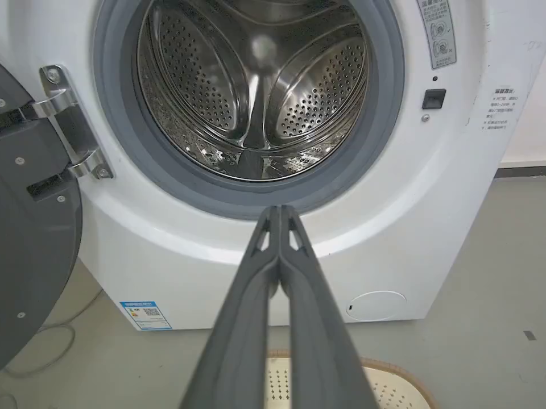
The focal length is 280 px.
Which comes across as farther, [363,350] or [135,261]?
[363,350]

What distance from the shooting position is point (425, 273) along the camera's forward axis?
0.463 metres

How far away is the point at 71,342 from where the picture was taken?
2.095 feet

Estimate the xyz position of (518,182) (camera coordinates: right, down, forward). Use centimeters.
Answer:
(85.1, -7.5, 89.9)

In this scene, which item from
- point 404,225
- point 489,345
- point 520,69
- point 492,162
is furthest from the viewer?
point 489,345

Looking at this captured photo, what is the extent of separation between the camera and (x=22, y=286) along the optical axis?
329 mm

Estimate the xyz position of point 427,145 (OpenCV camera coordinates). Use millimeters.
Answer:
(193, -74, 334)

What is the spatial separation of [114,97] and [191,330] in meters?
0.509

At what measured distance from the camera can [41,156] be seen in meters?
0.293

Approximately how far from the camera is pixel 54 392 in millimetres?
557

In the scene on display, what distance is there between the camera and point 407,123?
0.319 m

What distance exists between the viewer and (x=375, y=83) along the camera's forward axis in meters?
0.299

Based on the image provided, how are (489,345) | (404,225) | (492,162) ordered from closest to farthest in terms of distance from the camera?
(492,162) → (404,225) → (489,345)

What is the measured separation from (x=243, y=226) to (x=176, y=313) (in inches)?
10.35

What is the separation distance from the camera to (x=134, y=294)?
0.520 m

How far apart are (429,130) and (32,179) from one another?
0.447 meters

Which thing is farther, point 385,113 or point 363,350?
point 363,350

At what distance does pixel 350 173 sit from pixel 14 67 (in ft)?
1.275

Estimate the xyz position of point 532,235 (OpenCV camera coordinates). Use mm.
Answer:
(729, 88, 729)

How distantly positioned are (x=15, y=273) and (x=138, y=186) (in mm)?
165

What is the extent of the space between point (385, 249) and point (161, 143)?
0.375 metres

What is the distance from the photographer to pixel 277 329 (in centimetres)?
57.8
